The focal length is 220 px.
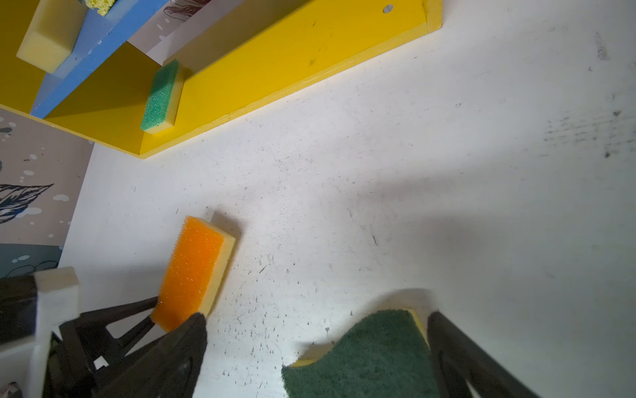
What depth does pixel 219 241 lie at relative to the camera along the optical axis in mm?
234

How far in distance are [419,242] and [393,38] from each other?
0.179m

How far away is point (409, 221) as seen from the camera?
7.00 inches

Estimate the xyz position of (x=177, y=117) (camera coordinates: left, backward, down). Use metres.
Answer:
(0.238, -0.380, -0.124)

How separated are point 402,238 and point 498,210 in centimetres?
6.5

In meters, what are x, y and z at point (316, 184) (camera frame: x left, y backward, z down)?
(0.001, -0.228, -0.010)

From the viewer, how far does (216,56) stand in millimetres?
364

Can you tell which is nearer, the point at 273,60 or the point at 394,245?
the point at 394,245

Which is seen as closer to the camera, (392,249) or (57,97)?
(392,249)

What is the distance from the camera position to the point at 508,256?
14.4 cm

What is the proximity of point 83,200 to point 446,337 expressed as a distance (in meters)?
0.756

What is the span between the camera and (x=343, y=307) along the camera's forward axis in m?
0.186

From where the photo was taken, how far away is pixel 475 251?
0.503 feet

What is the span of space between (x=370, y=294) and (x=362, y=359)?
43 millimetres

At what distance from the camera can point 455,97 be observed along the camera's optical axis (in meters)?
0.184

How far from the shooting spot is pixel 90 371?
17.8 cm

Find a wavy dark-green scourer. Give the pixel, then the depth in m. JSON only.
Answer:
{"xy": [372, 358], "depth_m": 0.147}

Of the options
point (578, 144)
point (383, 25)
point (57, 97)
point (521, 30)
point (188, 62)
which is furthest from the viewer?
point (188, 62)
